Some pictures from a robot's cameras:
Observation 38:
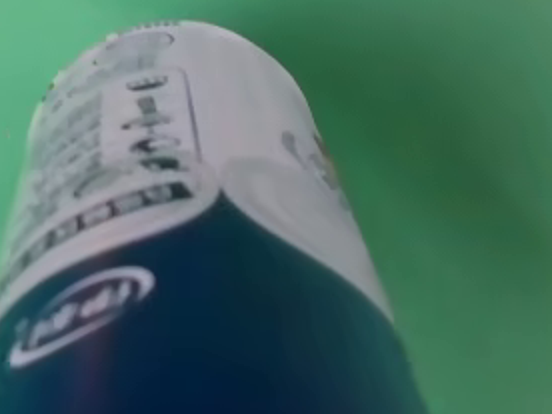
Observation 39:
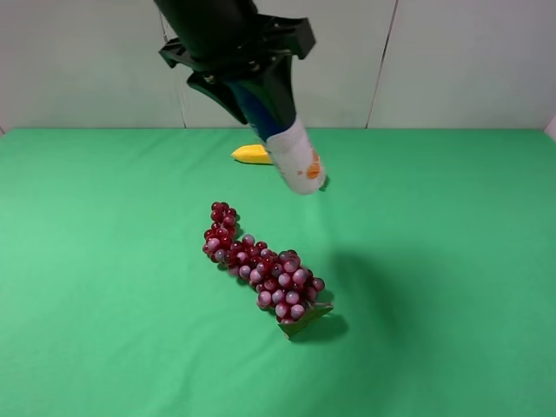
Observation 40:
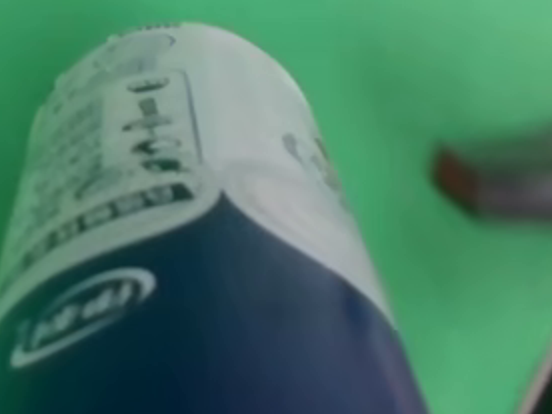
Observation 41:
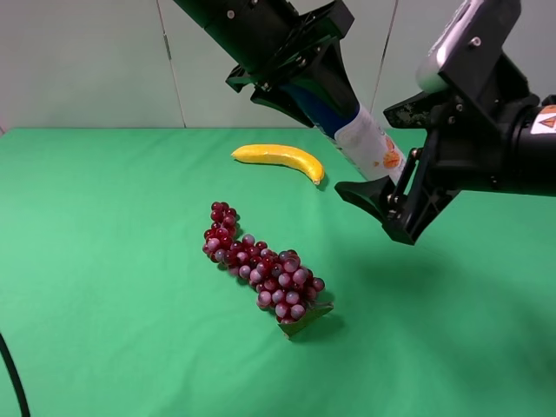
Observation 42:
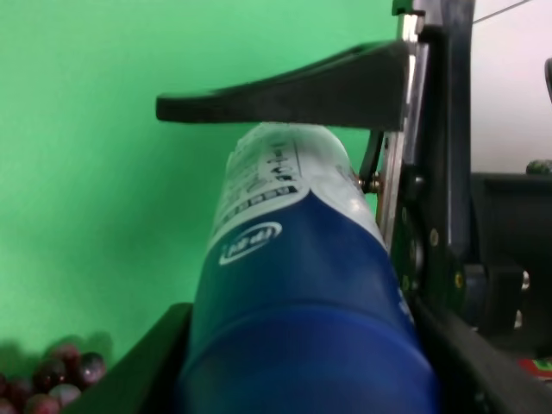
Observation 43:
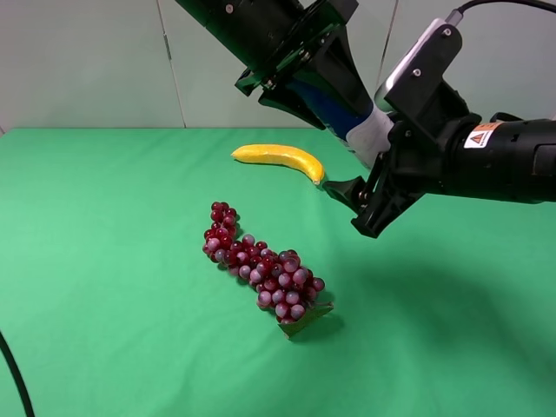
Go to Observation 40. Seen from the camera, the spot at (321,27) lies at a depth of 48.4 cm.
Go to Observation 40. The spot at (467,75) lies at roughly 53.8 cm from the camera.
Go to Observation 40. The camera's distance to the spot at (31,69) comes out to 39.4 cm.
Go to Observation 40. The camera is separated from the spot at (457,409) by 50.8 cm.
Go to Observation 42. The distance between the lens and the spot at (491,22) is 72.1 cm.
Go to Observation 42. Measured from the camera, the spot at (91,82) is 35.9 cm away.
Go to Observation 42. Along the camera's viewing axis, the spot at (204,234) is 40.3 cm out.
